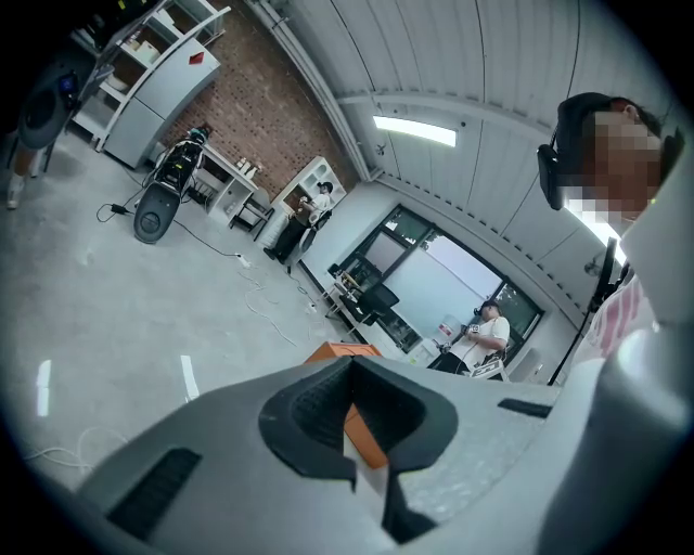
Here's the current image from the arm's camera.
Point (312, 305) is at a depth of 2.90 metres.
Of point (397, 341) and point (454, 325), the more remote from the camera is point (397, 341).
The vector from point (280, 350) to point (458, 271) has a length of 3.64 metres.
